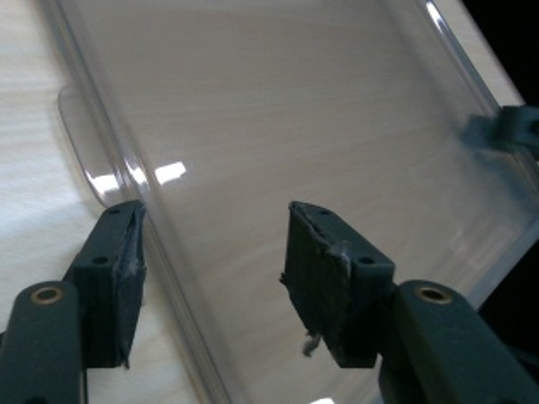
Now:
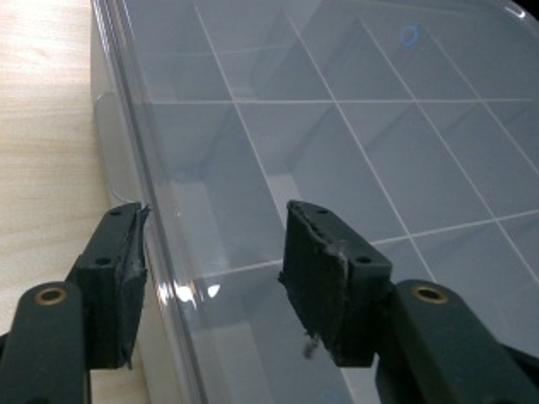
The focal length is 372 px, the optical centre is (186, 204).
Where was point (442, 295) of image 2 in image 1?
on the gripper
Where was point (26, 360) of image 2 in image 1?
on the gripper
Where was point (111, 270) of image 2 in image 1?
on the gripper
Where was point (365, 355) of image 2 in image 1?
on the gripper
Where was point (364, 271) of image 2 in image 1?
on the gripper
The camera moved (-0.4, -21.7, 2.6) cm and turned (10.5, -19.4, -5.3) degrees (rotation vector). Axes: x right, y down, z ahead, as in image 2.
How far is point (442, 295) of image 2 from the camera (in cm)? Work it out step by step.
Match in image 1: it moves with the camera, so can't triangulate
Depth by eye ~ 6.6 cm
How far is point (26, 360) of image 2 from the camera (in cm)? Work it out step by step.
Match in image 1: it moves with the camera, so can't triangulate
Depth by eye ~ 5.3 cm
